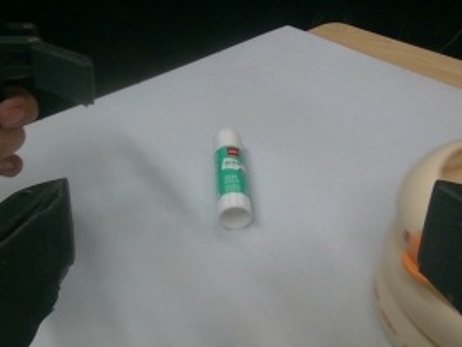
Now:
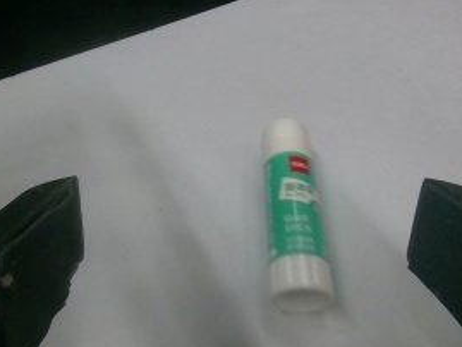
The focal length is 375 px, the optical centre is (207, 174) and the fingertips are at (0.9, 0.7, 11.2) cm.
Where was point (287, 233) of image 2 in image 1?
[225, 183]
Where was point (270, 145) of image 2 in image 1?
[217, 143]
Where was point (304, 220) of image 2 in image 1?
[235, 177]
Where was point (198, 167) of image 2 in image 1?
[175, 163]
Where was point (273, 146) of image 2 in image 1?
[219, 144]
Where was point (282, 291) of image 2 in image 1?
[223, 210]
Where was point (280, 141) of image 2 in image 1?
[223, 141]
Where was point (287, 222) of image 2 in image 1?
[226, 179]
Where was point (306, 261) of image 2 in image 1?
[235, 195]
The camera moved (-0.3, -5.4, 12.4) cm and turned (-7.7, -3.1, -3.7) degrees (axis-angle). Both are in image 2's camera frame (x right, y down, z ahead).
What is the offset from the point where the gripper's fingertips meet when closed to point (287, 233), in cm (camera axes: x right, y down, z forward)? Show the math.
In image 1: (225, 183)
Lens distortion: small
With the camera's turn undone = (225, 183) rotated by (7.7, 3.1, 3.7) degrees = (247, 134)
Disparity in y = 134 − 233 = -99 px
Pixels from centre = 134 − 174 = -40 px
Depth = (focal length × move down − pixels from centre × move ahead) ÷ disparity = (375 × (-5.4) − (-40) × 12.4) ÷ (-99) = (-2025 − (-496)) ÷ (-99) = -1529 ÷ (-99) = 15.4 cm
Right of the camera = (x − centre x) × depth ÷ focal length = (287 − 207) × 15.4 ÷ 375 = 3.3 cm
Down from the camera = (y − centre y) × depth ÷ focal length = (233 − 174) × 15.4 ÷ 375 = 2.4 cm
From the fingertips = (right, down, depth) − fingertips = (3.3, 2.4, 15.4) − (0.9, 0.7, 11.2) = (2.4, 1.7, 4.2) cm
Between the fingers? no
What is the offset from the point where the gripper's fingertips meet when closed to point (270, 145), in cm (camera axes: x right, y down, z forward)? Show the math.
In image 1: (217, 143)
Lens distortion: small
With the camera's turn undone = (217, 143) rotated by (7.7, 3.1, 3.7) degrees = (241, 93)
Disparity in y = 93 − 145 = -52 px
Pixels from centre = 93 − 174 = -81 px
Depth = (focal length × move down − pixels from centre × move ahead) ÷ disparity = (375 × (-5.4) − (-81) × 12.4) ÷ (-52) = (-2025 − (-1004.4)) ÷ (-52) = -1020.6 ÷ (-52) = 19.6 cm
Right of the camera = (x − centre x) × depth ÷ focal length = (270 − 207) × 19.6 ÷ 375 = 3.3 cm
Down from the camera = (y − centre y) × depth ÷ focal length = (145 − 174) × 19.6 ÷ 375 = -1.5 cm
From the fingertips = (right, down, depth) − fingertips = (3.3, -1.5, 19.6) − (0.9, 0.7, 11.2) = (2.4, -2.2, 8.4) cm
Between the fingers? no
